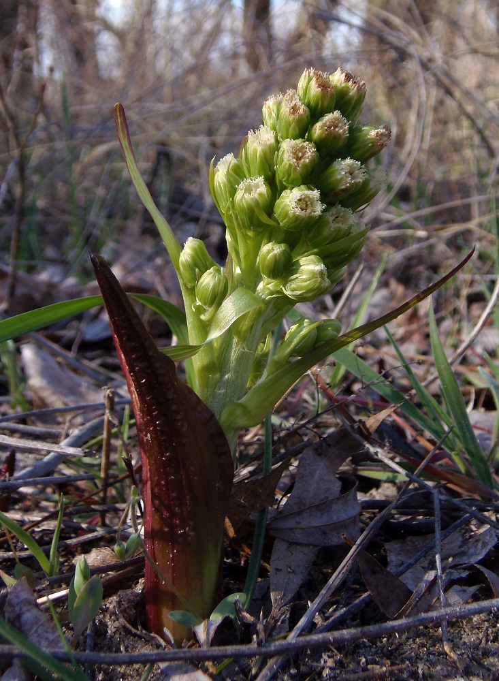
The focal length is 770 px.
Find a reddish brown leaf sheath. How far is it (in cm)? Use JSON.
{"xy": [172, 469], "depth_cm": 15.9}
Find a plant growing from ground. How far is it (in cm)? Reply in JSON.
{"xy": [239, 318], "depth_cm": 16.8}
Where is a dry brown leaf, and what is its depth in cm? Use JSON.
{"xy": [312, 513], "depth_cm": 18.6}
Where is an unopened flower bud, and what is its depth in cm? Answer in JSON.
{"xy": [227, 180], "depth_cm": 16.7}
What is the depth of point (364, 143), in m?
0.159
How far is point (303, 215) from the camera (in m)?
0.155
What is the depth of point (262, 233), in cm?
16.7
